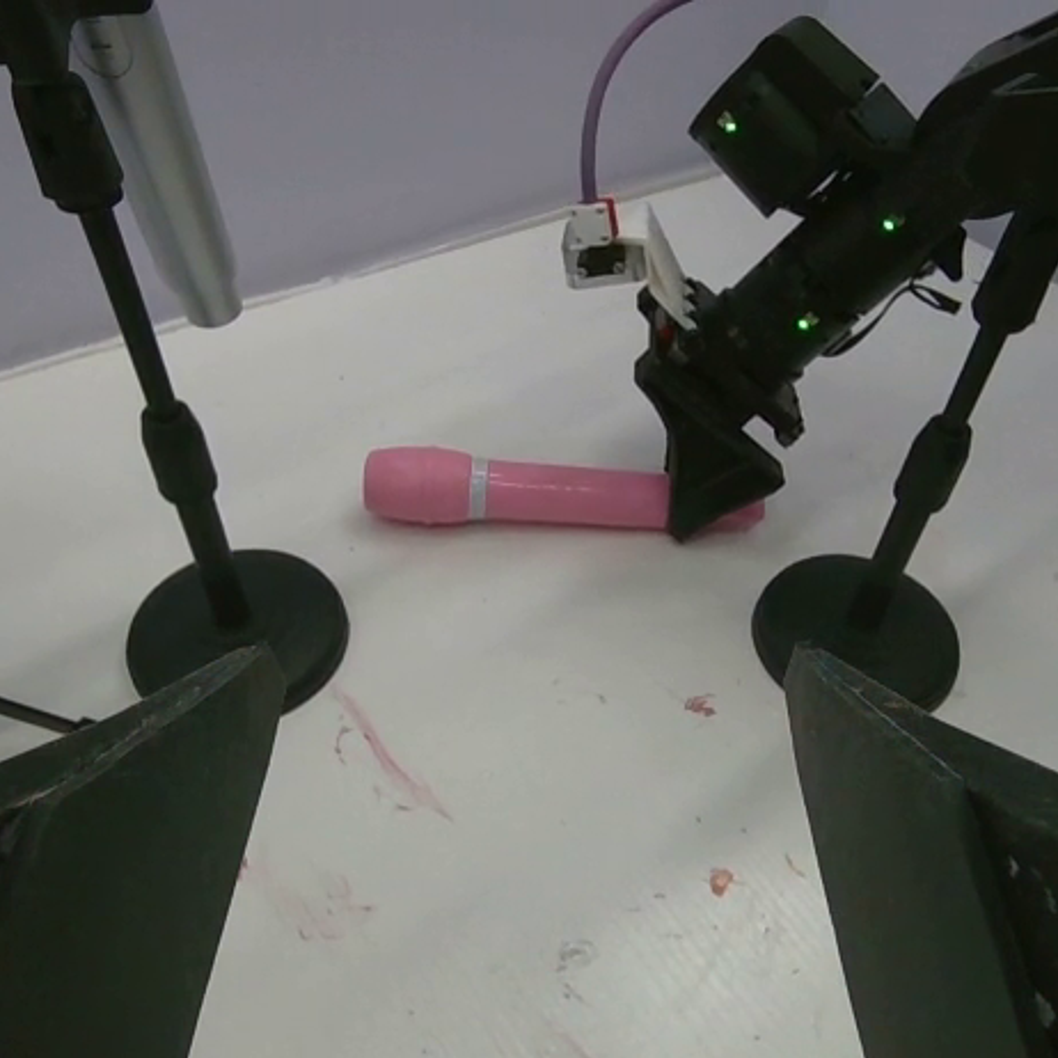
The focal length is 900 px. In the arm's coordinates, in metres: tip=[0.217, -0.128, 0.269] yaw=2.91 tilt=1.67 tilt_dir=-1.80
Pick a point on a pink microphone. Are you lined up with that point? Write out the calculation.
Pink microphone: pixel (433, 486)
Where the gripper would land, going straight down: below the image
Error right in the image ≈ -0.060 m
Error up in the image ≈ 0.297 m
Image right, in the arm's axes = (cos(yaw), sin(yaw)) = (cos(2.91), sin(2.91)) = (-0.973, 0.230)
Image up, in the arm's axes = (-sin(yaw), cos(yaw)) = (-0.230, -0.973)
Move = error right × image right + error up × image up = -0.060 × (-0.973, 0.230) + 0.297 × (-0.230, -0.973) = (-0.010, -0.303) m
New position = tip + move = (0.217, -0.128) + (-0.010, -0.303) = (0.207, -0.431) m
Distance to move = √((-0.010)² + (-0.303)²) = 0.303 m
Lined up (within 0.02 m)? 0.303 ≥ 0.02, so no
